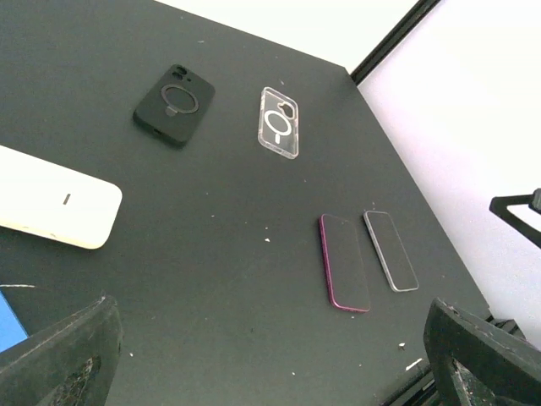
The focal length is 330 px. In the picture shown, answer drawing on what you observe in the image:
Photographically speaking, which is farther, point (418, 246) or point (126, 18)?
point (418, 246)

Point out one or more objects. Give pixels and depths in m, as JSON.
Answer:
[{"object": "silver-rimmed phone", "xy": [390, 250], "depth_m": 0.573}]

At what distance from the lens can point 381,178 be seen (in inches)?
27.56

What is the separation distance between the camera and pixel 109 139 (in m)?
0.381

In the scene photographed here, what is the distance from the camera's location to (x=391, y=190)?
0.700 metres

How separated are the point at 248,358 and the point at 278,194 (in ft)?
0.764

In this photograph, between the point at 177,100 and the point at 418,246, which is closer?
the point at 177,100

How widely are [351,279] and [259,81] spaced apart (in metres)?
0.395

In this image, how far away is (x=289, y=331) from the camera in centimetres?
38.5

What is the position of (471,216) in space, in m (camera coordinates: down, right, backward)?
(0.026, 0.463, -0.763)

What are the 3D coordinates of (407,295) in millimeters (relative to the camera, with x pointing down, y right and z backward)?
(148, 224, -546)

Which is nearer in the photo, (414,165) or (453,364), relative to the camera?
(453,364)

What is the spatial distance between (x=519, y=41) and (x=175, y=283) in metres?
0.815

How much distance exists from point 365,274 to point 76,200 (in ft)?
1.320

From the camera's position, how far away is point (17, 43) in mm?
377

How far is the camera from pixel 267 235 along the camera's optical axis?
1.450 feet

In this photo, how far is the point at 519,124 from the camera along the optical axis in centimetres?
68.4

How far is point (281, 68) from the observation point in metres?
0.702
